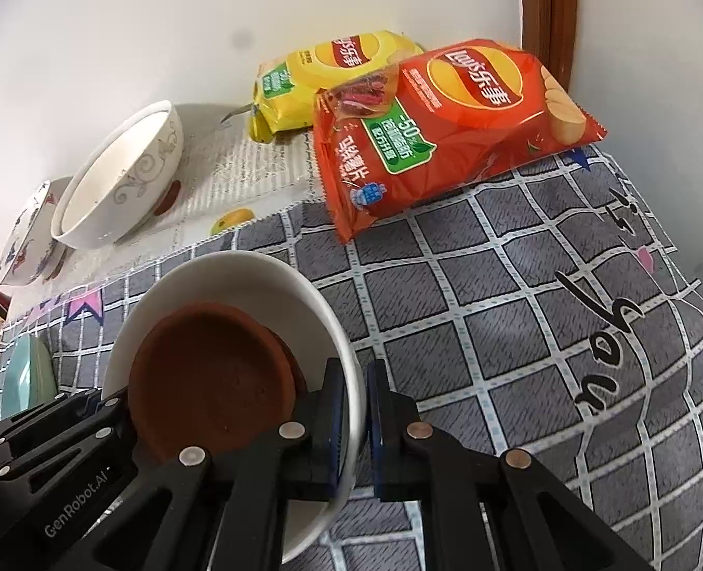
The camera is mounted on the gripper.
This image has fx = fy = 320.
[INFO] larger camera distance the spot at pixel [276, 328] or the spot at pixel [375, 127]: spot at pixel [375, 127]
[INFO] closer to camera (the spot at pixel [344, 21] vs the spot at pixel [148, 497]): spot at pixel [148, 497]
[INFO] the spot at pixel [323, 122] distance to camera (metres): 0.198
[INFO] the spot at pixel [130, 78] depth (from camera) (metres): 0.264
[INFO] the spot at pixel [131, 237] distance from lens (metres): 0.274
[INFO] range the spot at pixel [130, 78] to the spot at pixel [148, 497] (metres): 0.439
